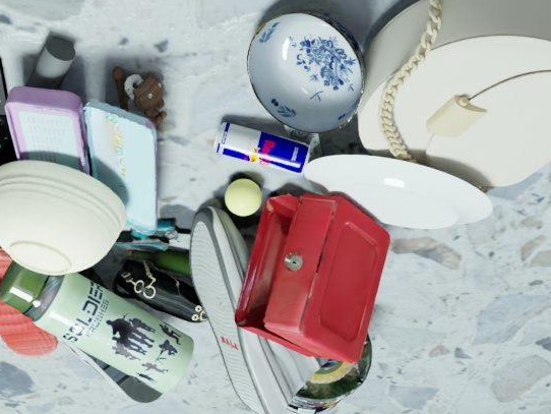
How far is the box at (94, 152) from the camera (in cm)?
94.9
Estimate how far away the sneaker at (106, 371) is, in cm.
117.5
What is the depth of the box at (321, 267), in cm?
99.7
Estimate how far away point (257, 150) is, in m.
0.925
